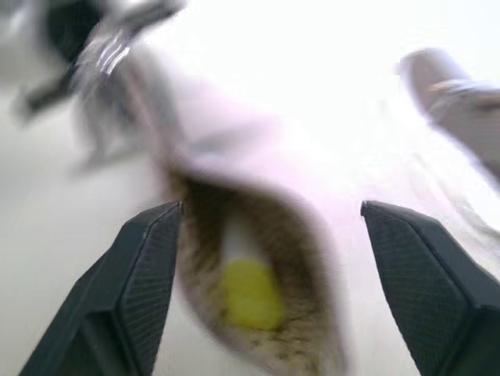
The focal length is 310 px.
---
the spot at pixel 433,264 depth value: 6.5 cm.
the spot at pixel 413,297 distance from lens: 7.2 cm.
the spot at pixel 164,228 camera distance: 8.2 cm.
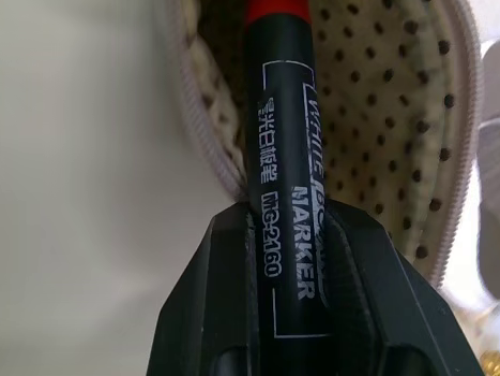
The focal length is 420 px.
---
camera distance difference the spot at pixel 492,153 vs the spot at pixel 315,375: 28.7 cm.
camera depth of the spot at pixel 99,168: 15.2 cm.
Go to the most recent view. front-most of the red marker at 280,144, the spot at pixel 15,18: The red marker at 280,144.
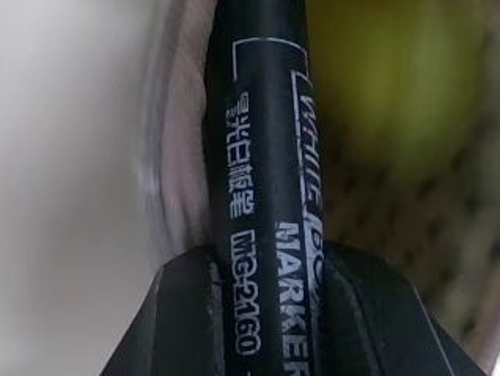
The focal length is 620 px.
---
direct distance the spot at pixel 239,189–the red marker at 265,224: 0.7 cm.
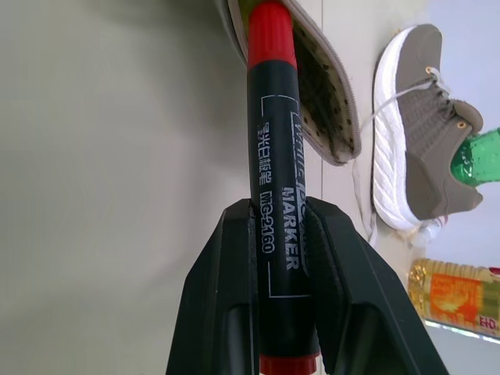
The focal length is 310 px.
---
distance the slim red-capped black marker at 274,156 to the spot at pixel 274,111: 1.6 cm.
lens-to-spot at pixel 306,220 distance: 8.5 cm.
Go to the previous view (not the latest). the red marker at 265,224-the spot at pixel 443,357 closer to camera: The spot at pixel 443,357.
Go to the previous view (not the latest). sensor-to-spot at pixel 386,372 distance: 6.4 cm.
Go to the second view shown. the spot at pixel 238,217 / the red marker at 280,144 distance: 1.9 cm.
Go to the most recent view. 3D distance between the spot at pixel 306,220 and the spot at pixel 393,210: 32.2 cm.
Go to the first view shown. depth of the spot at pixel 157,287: 7.5 cm.
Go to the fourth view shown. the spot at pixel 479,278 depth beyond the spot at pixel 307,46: 30.2 cm.
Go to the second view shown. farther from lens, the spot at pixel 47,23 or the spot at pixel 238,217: The spot at pixel 47,23.
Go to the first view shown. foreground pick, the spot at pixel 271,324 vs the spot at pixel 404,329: The spot at pixel 404,329.
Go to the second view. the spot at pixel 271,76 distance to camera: 10.3 cm.
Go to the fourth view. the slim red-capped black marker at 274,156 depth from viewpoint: 9.2 cm.
